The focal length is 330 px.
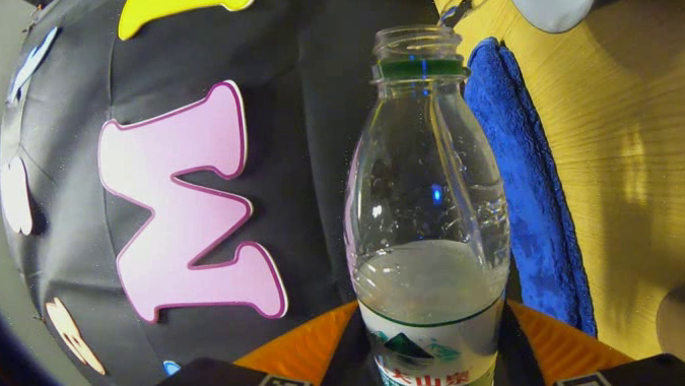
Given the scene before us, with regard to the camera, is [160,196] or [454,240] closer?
[454,240]

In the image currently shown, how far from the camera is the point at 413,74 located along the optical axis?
8.8 centimetres

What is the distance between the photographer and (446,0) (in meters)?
0.390

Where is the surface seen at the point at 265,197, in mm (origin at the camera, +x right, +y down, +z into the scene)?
(-109, 9, 452)

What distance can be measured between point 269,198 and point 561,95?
1.241 ft

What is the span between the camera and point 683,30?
0.185 feet

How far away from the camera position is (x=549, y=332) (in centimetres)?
9.0

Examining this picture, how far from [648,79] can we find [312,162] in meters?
0.403

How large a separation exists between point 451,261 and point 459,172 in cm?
3.0

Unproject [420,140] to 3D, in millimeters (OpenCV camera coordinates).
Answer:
(22, -17, 89)

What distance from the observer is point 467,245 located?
0.090 meters

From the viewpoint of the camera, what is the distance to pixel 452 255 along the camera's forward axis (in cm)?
9.1

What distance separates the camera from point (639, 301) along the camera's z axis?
14.0 cm

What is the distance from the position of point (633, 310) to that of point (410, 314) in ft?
0.621

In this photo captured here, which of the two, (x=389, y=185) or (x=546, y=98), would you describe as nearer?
(x=389, y=185)

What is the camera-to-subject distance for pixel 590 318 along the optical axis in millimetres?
210

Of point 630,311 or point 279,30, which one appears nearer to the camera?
point 630,311
